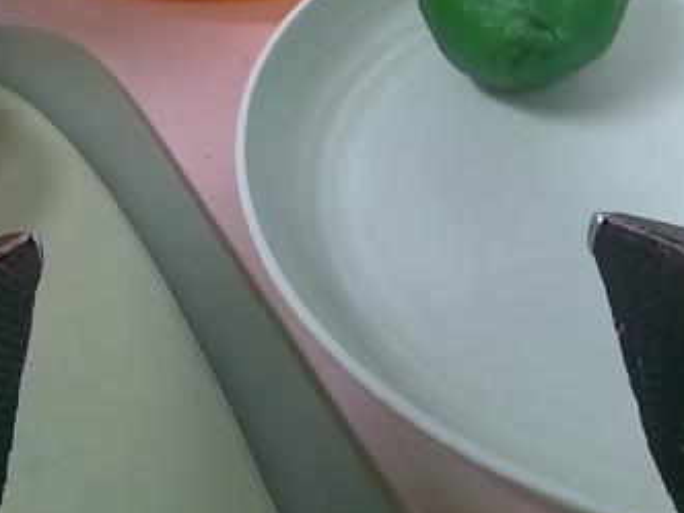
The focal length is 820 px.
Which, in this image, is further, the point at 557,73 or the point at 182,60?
the point at 182,60

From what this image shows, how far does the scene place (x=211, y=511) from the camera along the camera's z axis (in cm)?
15.5

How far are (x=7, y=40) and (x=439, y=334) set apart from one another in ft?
0.585

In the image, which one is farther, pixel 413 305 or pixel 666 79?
pixel 666 79

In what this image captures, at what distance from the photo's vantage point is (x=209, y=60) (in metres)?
0.248

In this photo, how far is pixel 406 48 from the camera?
23.3cm

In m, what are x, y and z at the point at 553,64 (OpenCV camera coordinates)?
(0.051, -0.047, 0.205)

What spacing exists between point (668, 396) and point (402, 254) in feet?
0.338

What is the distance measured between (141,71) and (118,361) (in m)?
0.107

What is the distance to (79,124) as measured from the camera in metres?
0.228

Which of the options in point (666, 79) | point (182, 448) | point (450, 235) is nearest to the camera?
point (182, 448)

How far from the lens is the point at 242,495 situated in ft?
0.514

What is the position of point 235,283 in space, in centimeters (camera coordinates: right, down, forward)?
(-2.5, 0.6, 19.0)

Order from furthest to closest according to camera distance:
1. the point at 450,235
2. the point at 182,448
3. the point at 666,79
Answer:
1. the point at 666,79
2. the point at 450,235
3. the point at 182,448

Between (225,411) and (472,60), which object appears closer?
(225,411)

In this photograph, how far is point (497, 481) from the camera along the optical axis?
15.8 cm

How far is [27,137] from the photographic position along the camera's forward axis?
0.226m

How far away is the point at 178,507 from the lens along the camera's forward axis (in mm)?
155

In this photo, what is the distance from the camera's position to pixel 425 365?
171 millimetres

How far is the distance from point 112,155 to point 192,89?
0.035 m

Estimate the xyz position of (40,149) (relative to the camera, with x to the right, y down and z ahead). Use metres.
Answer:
(-0.086, -0.030, 0.222)
